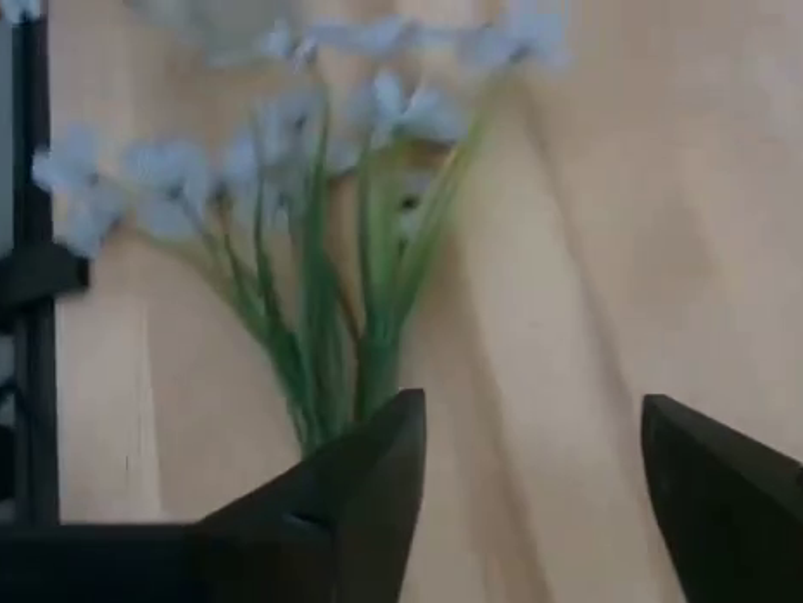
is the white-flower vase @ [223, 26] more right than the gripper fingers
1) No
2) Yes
1)
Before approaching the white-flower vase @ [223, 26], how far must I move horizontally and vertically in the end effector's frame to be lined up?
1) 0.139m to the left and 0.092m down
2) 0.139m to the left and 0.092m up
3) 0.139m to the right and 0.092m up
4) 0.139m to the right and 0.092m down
2)
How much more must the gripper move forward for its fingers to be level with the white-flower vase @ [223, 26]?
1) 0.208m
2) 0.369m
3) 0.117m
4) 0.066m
1)
